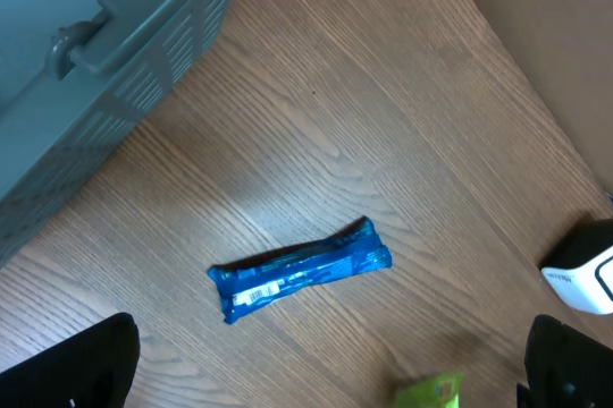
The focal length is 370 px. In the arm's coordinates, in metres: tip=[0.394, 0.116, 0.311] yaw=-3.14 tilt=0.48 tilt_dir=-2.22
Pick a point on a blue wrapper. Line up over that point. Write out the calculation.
Blue wrapper: at (350, 254)
Where the gripper would land: (239, 211)
Offset right in the image ≈ 0.115 m
Offset up in the image ≈ -0.044 m
Image right, in the arm's axes = (cos(yaw), sin(yaw)) = (cos(-3.14), sin(-3.14)) = (-1.000, -0.002)
Image up, in the arm's axes = (-sin(yaw), cos(yaw)) = (0.002, -1.000)
Move = offset right * image right + offset up * image up = 0.115 * (-1.000, -0.002) + (-0.044) * (0.002, -1.000) = (-0.115, 0.044) m
New position = tip + move = (0.394, 0.116) + (-0.115, 0.044) = (0.279, 0.160) m
Distance to move = sqrt((-0.115)^2 + 0.044^2) = 0.123 m
Already lined up (within 0.02 m)? 0.123 >= 0.02, so no
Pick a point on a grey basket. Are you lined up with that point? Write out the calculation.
Grey basket: at (39, 142)
Where the gripper would land: (239, 211)
Offset right in the image ≈ -0.099 m
Offset up in the image ≈ 0.054 m
Image right, in the arm's axes = (cos(yaw), sin(yaw)) = (cos(-3.14), sin(-3.14)) = (-1.000, -0.002)
Image up, in the arm's axes = (-sin(yaw), cos(yaw)) = (0.002, -1.000)
Move = offset right * image right + offset up * image up = -0.099 * (-1.000, -0.002) + 0.054 * (0.002, -1.000) = (0.099, -0.054) m
New position = tip + move = (0.394, 0.116) + (0.099, -0.054) = (0.493, 0.062) m
Distance to move = sqrt(0.099^2 + (-0.054)^2) = 0.113 m
Lined up (within 0.02 m)? 0.113 >= 0.02, so no
